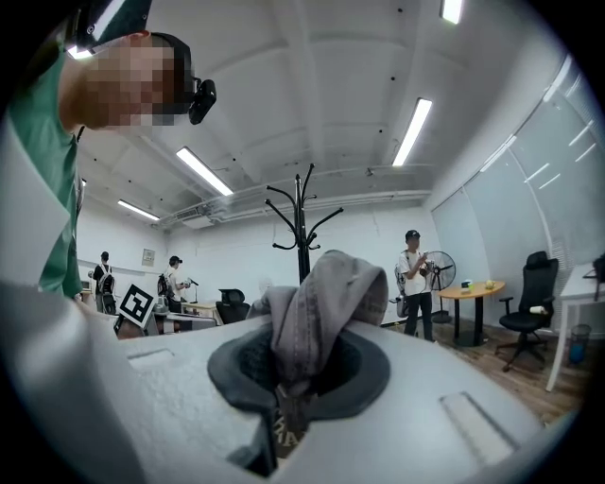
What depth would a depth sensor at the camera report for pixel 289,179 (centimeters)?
262 cm
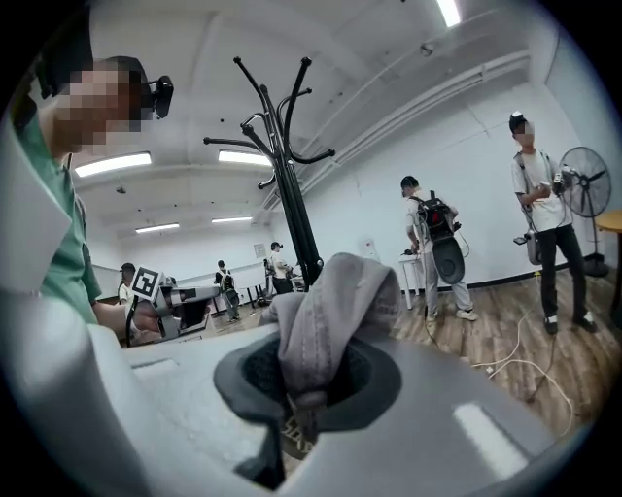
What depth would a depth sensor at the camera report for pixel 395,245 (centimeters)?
256 cm
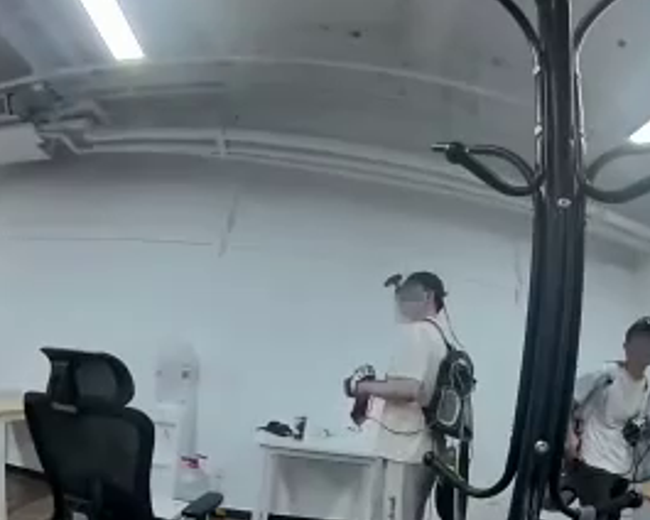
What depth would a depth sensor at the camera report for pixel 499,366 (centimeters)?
290 cm
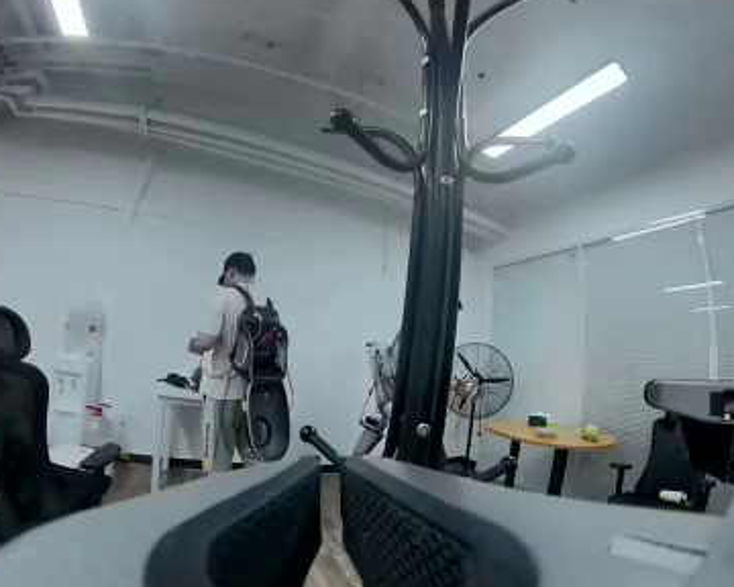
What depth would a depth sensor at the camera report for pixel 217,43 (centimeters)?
230 cm
